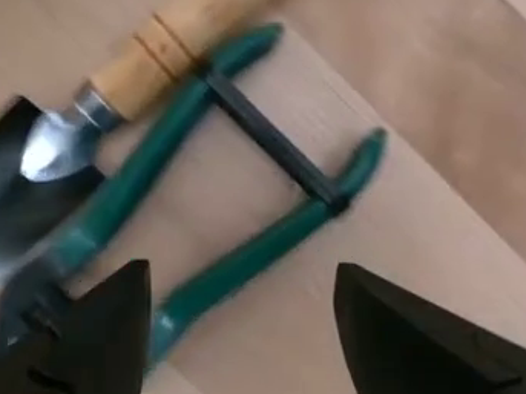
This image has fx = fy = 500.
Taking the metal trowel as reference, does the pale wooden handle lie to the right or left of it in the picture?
right
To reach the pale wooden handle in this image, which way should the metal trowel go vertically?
up
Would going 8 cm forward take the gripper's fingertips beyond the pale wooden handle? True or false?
true
